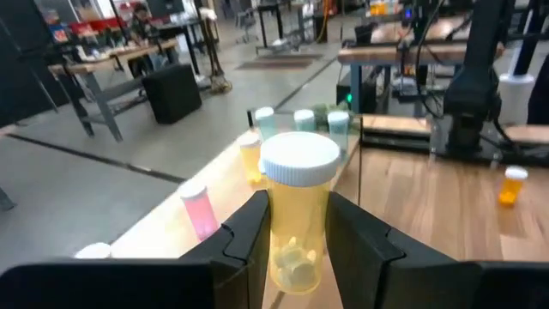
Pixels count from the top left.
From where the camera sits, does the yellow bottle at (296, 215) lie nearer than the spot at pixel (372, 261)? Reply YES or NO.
NO
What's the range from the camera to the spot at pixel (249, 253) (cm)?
The depth is 6 cm.
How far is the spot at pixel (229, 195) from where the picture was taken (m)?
Roughly 0.35 m from the viewpoint.
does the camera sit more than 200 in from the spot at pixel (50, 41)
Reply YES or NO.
NO
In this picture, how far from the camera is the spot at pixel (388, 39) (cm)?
That's 166 cm.
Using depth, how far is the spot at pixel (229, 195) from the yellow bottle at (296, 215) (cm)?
Estimated: 26 cm.
